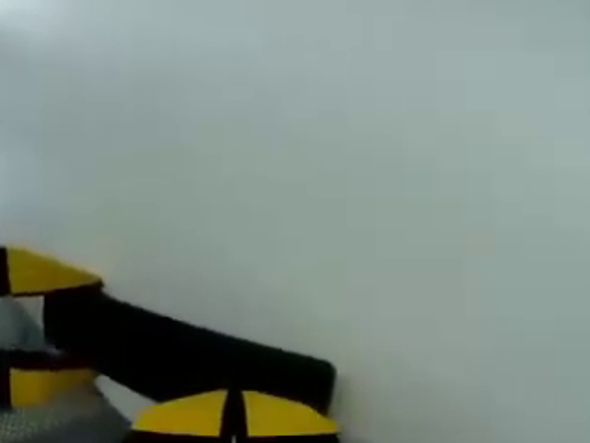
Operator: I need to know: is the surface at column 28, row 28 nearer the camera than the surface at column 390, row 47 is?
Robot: No
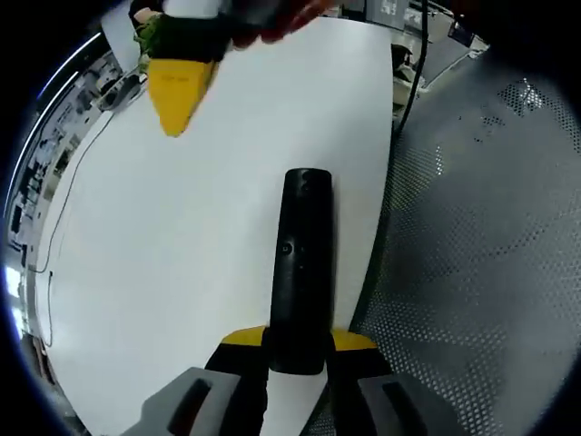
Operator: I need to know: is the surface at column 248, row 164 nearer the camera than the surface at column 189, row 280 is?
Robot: No
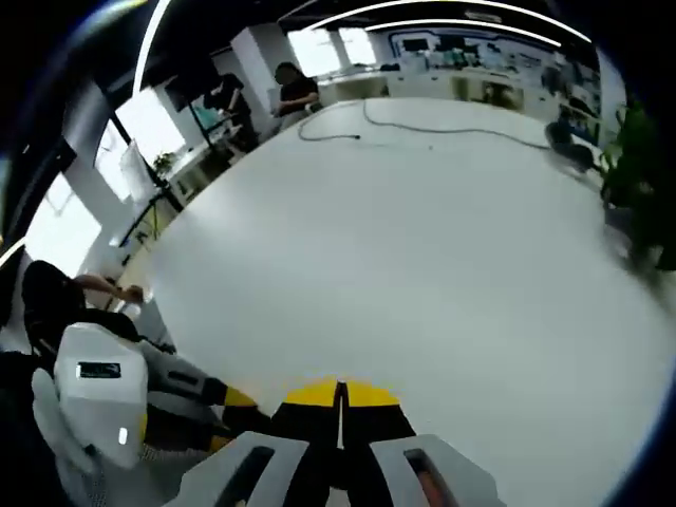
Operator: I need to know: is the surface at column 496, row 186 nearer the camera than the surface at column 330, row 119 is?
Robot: Yes
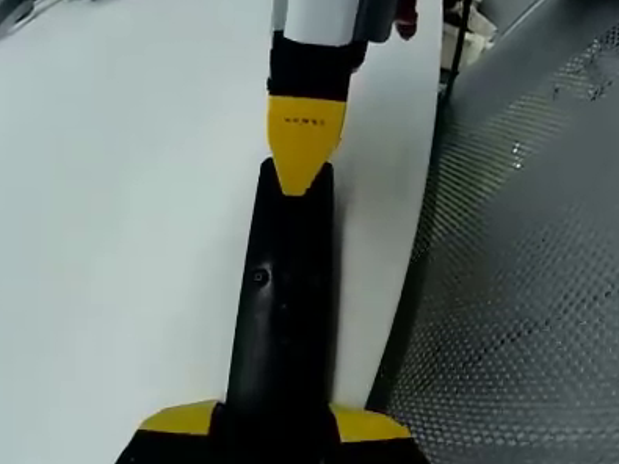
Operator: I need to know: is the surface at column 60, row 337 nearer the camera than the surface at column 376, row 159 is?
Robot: Yes
